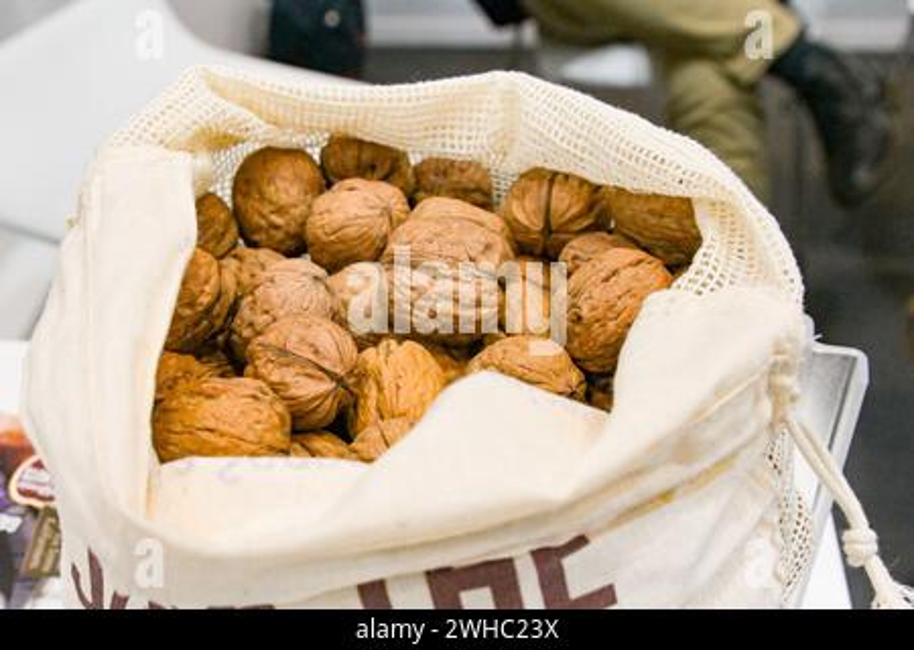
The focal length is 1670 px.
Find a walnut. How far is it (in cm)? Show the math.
Location: (447, 271)
Edges: (441, 342), (453, 200)
Apparent span = √((453 - 441)² + (342 - 200)²) = 143 px
Real span ≈ 4.4 cm
Distance from the camera = focal length · real span / apparent span = 1670 · 4.4 / 143 = 51.4 cm
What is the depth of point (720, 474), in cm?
46.0
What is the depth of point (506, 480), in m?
0.428
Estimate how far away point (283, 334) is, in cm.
50.6
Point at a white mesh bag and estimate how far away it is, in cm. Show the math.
Location: (480, 435)
Edges: (35, 350), (815, 441)
Apparent span = √((815 - 35)² + (441 - 350)²) = 785 px
Real span ≈ 21.3 cm
Distance from the camera = focal length · real span / apparent span = 1670 · 21.3 / 785 = 45.3 cm
